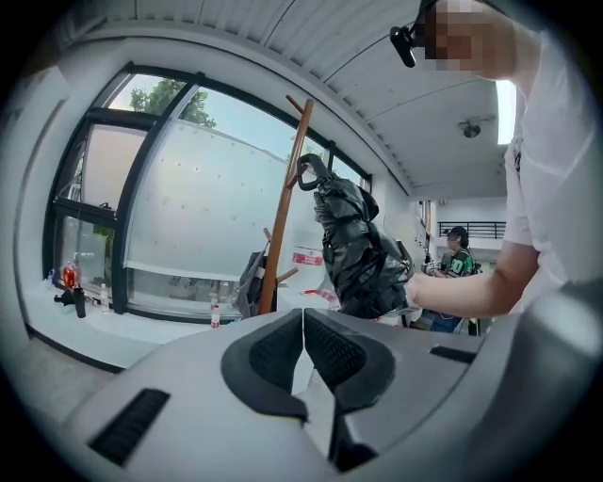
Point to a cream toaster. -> Not visible
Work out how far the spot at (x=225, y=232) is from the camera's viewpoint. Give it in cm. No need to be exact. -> 109 cm
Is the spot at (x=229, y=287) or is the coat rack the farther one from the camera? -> The spot at (x=229, y=287)
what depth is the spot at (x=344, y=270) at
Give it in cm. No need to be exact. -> 16 cm
